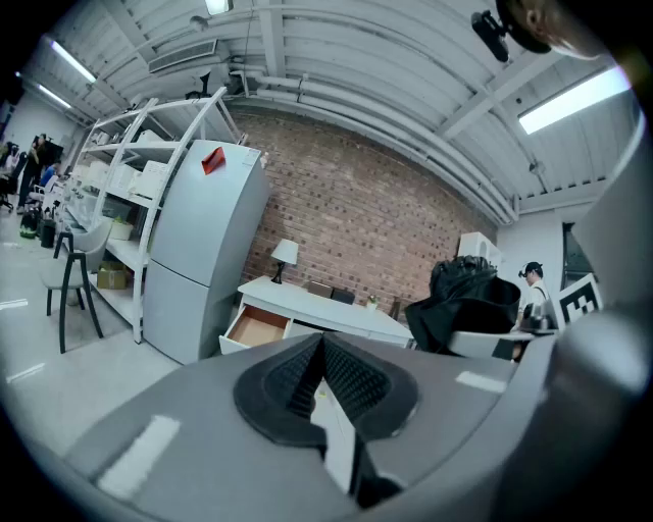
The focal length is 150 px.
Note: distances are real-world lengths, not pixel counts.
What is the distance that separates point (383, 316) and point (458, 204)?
1953 mm

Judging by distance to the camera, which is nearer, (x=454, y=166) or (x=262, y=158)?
(x=262, y=158)

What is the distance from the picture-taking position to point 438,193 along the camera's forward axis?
1.67 meters

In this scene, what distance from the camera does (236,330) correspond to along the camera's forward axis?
0.79m

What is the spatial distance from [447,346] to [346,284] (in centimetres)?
137.8

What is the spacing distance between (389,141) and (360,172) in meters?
0.60

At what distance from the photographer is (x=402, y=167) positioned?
1584 mm

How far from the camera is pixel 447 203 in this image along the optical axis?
5.572ft

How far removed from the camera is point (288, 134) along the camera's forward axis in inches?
54.40

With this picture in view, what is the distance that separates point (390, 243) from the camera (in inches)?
61.66

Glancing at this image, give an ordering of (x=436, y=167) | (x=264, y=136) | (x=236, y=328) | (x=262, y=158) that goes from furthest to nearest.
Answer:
(x=436, y=167) > (x=264, y=136) > (x=262, y=158) > (x=236, y=328)

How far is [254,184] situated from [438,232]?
2.04m

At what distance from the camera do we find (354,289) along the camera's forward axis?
1.51 m

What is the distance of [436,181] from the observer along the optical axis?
1665 millimetres

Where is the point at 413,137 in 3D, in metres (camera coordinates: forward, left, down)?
(1.309, -0.989, -1.364)

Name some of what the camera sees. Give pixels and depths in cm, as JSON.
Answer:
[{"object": "drawer", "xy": [257, 327], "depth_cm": 89.1}]

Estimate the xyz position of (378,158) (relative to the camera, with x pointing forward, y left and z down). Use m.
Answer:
(1.534, -0.609, -1.158)

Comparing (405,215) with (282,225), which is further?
(405,215)
